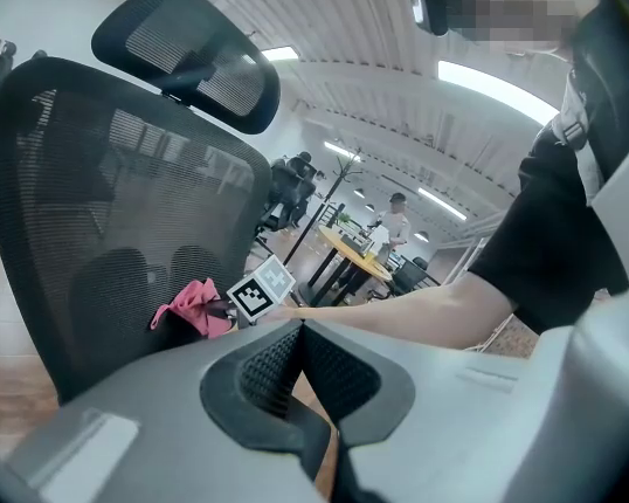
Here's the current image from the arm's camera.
Input: Please tell me the depth of point [161, 172] as seen from the camera.
a. 30.0 cm
b. 19.6 cm
Output: b.
Input: Could you figure out which of the pink cloth @ [193, 307] and point [377, 95] is farther away?
a. the pink cloth @ [193, 307]
b. point [377, 95]
Output: b.
Input: Compute the depth difference, point [424, 96] minus point [216, 180].
a. 176.5 cm
b. 115.5 cm
c. 75.6 cm
Output: b.
Input: Compute the depth of point [202, 337] in camera coordinates.
a. 21.1 cm
b. 33.0 cm
Output: b.
